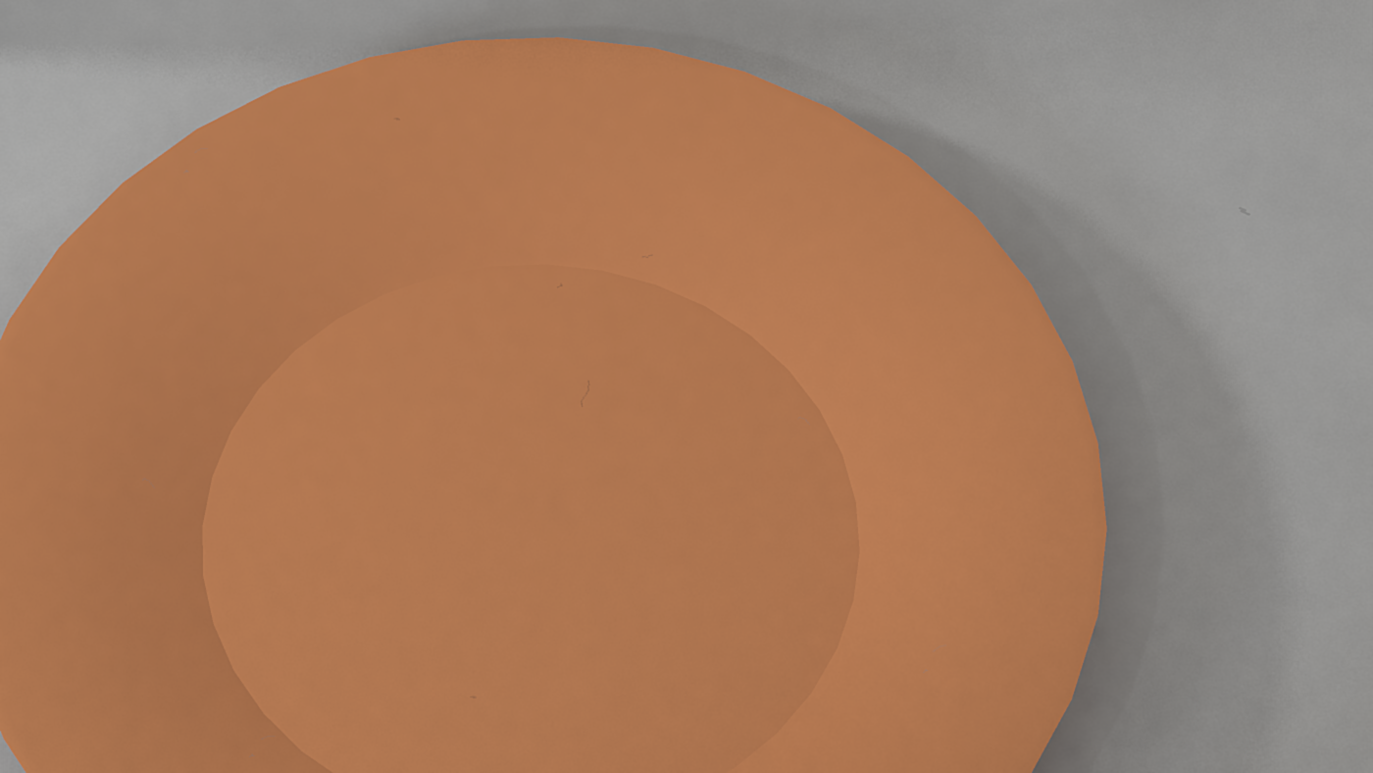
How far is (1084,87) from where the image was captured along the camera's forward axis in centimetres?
135.2

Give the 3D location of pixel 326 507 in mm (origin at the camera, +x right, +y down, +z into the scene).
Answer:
(-78, 26, 1285)

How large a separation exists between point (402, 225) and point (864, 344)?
10.7cm

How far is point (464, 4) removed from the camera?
4.468 ft

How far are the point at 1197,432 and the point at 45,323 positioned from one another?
0.831 feet

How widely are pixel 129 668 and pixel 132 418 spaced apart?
0.063m

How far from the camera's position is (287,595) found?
1.273 meters

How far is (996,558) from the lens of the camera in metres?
1.270

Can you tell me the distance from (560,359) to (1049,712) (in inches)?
5.58

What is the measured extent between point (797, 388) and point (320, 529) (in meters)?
0.110

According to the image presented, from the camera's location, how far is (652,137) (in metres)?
1.327

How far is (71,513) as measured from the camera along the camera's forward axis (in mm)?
1273

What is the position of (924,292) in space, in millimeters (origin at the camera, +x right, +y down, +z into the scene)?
(52, -21, 1305)

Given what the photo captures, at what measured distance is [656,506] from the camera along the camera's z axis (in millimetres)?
1286

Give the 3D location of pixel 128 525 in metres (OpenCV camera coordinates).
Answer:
(-0.120, 0.030, 1.276)

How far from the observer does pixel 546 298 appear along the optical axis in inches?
51.74

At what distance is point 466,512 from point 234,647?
0.195 ft

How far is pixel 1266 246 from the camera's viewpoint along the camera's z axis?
4.361ft
